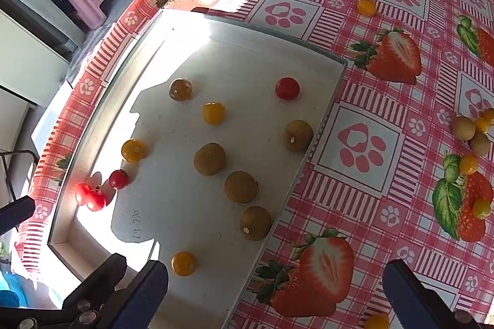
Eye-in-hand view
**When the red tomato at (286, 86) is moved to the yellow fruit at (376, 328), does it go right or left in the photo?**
right

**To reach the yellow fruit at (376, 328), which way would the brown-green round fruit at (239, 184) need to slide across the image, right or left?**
right

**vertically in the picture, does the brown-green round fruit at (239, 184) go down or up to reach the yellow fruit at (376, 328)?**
down

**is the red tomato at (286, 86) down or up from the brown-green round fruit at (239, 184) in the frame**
up

